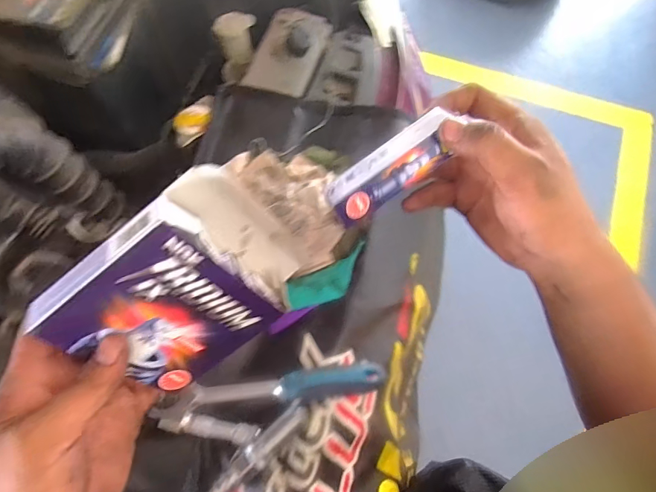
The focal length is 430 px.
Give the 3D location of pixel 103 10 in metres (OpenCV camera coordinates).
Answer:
(-0.238, -0.251, 0.463)

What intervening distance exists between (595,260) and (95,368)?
319 mm

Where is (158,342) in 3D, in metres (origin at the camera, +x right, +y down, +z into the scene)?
(-0.101, 0.058, 0.253)

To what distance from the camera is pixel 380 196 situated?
0.279m

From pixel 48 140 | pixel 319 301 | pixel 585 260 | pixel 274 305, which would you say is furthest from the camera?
pixel 48 140

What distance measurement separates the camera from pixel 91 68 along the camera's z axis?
1.541 ft

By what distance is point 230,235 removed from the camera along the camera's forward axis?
0.257 meters

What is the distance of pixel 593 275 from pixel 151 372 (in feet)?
1.001

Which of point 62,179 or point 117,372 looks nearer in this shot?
point 117,372

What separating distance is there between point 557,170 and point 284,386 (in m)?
0.249

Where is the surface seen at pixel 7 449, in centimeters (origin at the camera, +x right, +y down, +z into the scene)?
(-15.2, 9.6, 20.0)

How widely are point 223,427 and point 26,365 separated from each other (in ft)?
0.542

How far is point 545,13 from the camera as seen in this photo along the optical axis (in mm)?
2036

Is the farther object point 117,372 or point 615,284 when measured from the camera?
point 615,284

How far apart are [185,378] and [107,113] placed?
0.378 m

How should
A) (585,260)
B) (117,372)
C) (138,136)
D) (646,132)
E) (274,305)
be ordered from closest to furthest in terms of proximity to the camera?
(117,372)
(274,305)
(585,260)
(138,136)
(646,132)

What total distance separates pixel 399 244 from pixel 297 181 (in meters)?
0.120

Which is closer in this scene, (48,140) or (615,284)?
(615,284)

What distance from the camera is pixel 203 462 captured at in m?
0.344

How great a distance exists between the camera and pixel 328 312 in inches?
15.32

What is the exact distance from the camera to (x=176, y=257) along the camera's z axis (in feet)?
0.731

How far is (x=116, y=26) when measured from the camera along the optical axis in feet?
1.551

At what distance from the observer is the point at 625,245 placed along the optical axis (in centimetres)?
163.7
